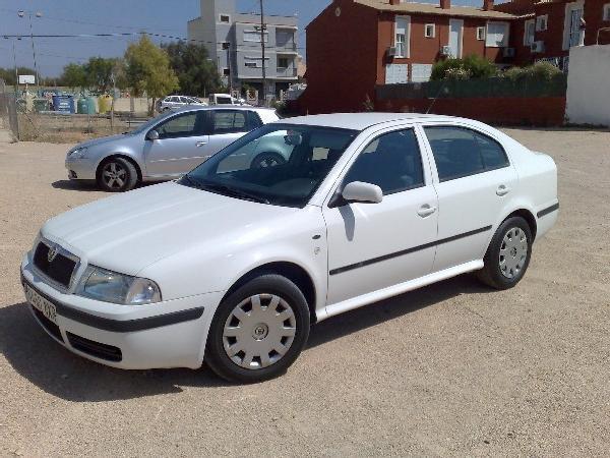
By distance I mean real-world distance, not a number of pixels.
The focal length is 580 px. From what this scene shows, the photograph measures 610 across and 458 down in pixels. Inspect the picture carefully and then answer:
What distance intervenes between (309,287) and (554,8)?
39.5 meters

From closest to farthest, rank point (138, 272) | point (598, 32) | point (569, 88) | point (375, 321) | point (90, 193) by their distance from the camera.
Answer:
point (138, 272) → point (375, 321) → point (90, 193) → point (569, 88) → point (598, 32)

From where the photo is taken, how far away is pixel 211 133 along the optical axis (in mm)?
10422

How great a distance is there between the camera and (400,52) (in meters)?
38.7

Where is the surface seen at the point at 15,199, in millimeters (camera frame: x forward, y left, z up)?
(8938, 4423, 443)

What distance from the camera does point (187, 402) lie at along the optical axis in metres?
3.36

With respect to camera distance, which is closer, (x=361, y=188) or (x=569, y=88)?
(x=361, y=188)

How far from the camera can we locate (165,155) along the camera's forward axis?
33.5ft

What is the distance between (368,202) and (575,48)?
25.3m

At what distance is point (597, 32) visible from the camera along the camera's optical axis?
1300 inches

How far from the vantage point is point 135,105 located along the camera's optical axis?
63.7m

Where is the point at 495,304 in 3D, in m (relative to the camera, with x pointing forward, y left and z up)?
(4.91, -1.60, -0.64)

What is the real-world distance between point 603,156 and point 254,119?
963 centimetres

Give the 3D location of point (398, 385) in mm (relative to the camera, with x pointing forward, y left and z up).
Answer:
(3602, -573, -962)

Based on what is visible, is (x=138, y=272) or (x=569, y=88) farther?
(x=569, y=88)

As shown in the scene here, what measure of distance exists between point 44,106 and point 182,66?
23236 millimetres

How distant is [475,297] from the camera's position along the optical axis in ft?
16.7

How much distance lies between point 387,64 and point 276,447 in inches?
1474

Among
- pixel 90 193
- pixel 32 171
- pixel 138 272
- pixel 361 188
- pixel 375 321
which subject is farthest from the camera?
pixel 32 171

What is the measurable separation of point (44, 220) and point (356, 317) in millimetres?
4884

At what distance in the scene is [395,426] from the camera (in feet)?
10.4

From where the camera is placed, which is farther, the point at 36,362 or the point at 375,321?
the point at 375,321

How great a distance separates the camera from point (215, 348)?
342 centimetres
